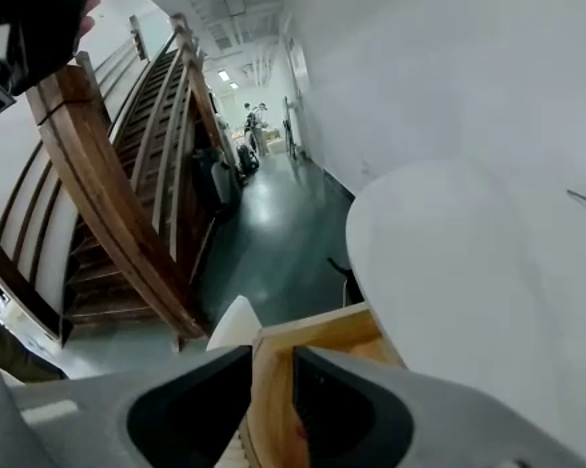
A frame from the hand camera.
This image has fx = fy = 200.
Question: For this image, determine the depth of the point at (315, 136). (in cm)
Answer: Roughly 265.7 centimeters from the viewpoint.

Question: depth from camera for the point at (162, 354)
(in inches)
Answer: I'd estimate 34.8 inches.

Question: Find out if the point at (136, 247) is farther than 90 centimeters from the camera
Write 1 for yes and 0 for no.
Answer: 0

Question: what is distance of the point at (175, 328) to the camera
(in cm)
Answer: Approximately 89.5 centimeters.

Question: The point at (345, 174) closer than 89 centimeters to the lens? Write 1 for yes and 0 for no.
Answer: 0

